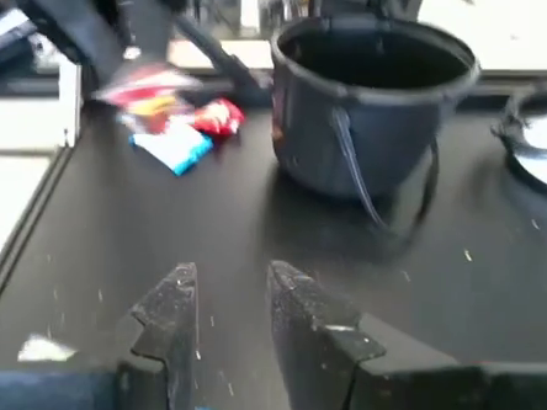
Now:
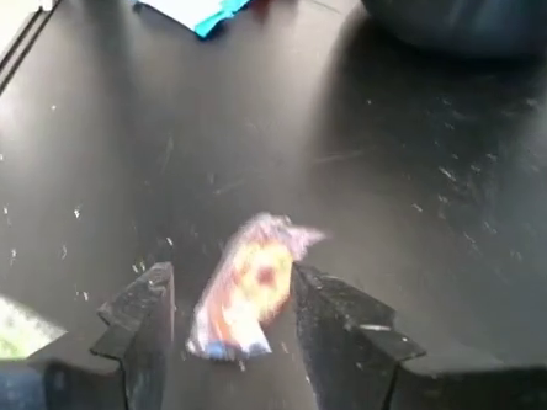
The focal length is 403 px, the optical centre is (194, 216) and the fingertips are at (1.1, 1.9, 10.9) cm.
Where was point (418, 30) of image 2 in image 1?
[308, 183]
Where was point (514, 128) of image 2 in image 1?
[364, 241]
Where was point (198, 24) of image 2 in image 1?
[176, 165]
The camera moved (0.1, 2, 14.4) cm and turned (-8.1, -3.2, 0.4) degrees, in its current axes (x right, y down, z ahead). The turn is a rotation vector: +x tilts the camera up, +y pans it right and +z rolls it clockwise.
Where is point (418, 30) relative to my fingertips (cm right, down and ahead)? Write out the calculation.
Match in image 1: (308, 183)
Lens distortion: small
Corrected for the turn = (308, 183) rotated by (8.1, 3.2, -0.4) degrees = (335, 123)
Disparity in y = 123 - 30 = 93 px
Pixels from centre = 123 - 216 = -93 px
Depth = (focal length * move down - pixels from centre * move ahead) / disparity = (403 * 2 - (-93) * 14.4) / 93 = (806 - (-1339.2)) / 93 = 2145.2 / 93 = 23.1 cm
Right of the camera: about 13.0 cm
Down from the camera: about -10.8 cm
From the fingertips = (right, down, depth) - fingertips = (13.0, -10.8, 23.1) - (1.1, 1.9, 10.9) = (11.9, -12.7, 12.2) cm
Between the fingers? no
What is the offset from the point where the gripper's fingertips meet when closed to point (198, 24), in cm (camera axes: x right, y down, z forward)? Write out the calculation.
Match in image 1: (176, 165)
Lens distortion: small
Corrected for the turn = (176, 165) rotated by (8.1, 3.2, -0.4) degrees = (198, 106)
Disparity in y = 106 - 24 = 82 px
Pixels from centre = 106 - 216 = -110 px
Depth = (focal length * move down - pixels from centre * move ahead) / disparity = (403 * 2 - (-110) * 14.4) / 82 = (806 - (-1584)) / 82 = 2390 / 82 = 29.1 cm
Right of the camera: about 0.4 cm
Down from the camera: about -14.0 cm
From the fingertips = (right, down, depth) - fingertips = (0.4, -14.0, 29.1) - (1.1, 1.9, 10.9) = (-0.7, -15.9, 18.2) cm
Between the fingers? no
